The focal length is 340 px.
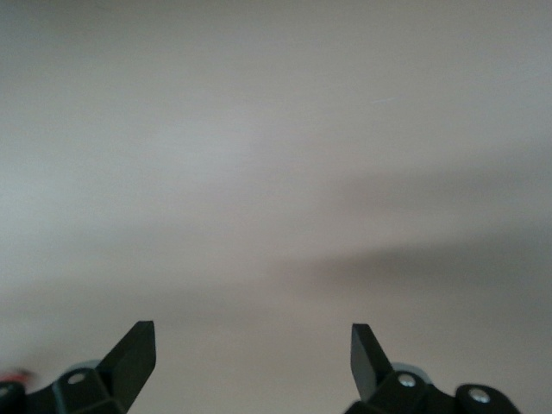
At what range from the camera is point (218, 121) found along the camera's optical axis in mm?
300

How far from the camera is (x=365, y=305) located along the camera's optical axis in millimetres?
305

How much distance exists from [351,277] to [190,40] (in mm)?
256

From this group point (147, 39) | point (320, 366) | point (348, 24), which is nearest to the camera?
point (348, 24)

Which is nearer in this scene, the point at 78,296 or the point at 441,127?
the point at 441,127

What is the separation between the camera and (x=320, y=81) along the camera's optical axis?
0.279 metres

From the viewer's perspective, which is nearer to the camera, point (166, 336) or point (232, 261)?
point (232, 261)

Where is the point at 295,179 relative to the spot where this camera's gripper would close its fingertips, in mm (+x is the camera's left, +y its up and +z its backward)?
(-26, 85, -133)

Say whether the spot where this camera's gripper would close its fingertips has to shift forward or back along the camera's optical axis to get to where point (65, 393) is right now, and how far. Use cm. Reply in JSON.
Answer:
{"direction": "back", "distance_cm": 6.5}

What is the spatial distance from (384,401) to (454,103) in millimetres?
245

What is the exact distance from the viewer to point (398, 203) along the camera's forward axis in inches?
11.18

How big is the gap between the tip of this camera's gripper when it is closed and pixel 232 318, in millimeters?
178

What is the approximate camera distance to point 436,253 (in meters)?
0.285

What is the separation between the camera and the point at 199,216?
319 millimetres

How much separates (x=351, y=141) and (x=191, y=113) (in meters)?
0.146

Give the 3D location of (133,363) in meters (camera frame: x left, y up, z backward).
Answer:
(0.056, -0.060, -0.128)

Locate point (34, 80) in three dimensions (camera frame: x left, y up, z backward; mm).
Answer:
(241, 127, -328)

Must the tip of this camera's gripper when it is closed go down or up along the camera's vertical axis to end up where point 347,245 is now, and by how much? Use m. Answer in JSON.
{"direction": "up", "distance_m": 0.027}

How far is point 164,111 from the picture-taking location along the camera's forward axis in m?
0.308

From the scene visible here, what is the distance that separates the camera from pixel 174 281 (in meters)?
0.336

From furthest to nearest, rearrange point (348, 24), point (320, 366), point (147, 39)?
point (320, 366) > point (147, 39) > point (348, 24)

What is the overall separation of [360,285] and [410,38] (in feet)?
0.692

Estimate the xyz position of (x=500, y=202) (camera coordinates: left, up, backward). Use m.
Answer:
(-0.181, 0.005, -0.269)

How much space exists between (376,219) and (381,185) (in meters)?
0.030

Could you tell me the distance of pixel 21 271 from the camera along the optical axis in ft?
1.215

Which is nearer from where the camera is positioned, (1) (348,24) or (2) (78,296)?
(1) (348,24)

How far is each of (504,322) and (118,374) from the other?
30.5 centimetres
